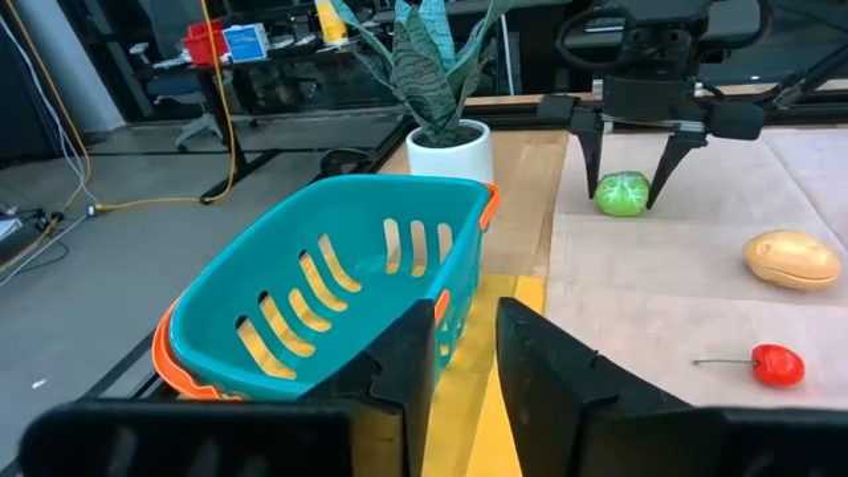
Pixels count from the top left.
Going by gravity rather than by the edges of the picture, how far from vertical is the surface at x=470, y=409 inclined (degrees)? 87 degrees
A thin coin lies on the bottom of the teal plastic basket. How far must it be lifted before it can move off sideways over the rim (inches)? 3.8 inches
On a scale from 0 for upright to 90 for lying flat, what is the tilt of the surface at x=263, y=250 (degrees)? 1 degree
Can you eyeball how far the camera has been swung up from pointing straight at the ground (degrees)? 58 degrees
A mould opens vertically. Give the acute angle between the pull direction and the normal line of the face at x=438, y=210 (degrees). 85 degrees
